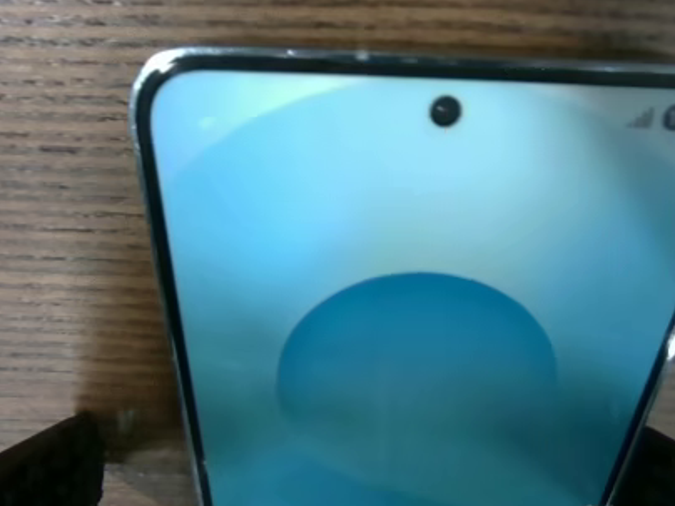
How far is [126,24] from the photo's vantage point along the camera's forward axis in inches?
2.63

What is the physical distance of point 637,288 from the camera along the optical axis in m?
0.068

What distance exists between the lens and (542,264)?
0.068 meters

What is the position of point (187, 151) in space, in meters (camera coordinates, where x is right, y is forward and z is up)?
(-0.017, 0.064, 0.012)

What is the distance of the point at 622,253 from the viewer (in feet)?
0.217

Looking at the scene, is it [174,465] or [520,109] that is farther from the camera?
[174,465]

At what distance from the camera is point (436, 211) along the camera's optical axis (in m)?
0.065

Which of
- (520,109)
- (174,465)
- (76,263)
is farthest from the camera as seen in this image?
(174,465)

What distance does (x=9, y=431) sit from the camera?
0.101 m

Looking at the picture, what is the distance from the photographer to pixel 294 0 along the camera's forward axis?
64 millimetres

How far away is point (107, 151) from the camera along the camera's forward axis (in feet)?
0.244

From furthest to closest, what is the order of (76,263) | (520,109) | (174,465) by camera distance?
(174,465) > (76,263) > (520,109)

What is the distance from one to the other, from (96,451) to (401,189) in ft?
0.238

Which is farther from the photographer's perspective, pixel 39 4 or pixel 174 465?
pixel 174 465

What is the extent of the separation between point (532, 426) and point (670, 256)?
32mm

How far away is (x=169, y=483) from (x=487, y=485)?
0.060 metres

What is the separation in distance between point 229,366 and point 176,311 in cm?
1.1

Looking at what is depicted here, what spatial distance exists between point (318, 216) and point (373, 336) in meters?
0.019

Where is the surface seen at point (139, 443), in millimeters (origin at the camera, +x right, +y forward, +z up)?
(-36, 101, -35)

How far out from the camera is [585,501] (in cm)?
8.8

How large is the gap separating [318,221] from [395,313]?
16mm

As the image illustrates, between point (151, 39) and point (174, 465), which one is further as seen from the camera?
point (174, 465)

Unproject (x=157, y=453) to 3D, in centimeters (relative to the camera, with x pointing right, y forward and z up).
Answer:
(-3.3, 10.2, -3.7)
